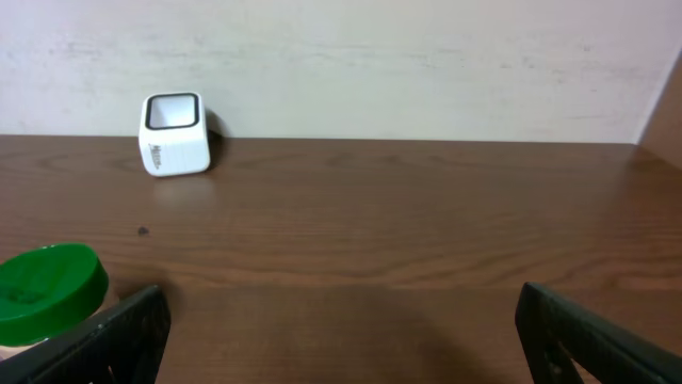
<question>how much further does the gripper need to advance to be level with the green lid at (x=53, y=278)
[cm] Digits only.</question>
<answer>10</answer>
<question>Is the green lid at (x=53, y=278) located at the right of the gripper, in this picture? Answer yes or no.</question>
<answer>no</answer>
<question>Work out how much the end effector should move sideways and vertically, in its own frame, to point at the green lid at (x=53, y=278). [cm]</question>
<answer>17 left, then 7 down</answer>
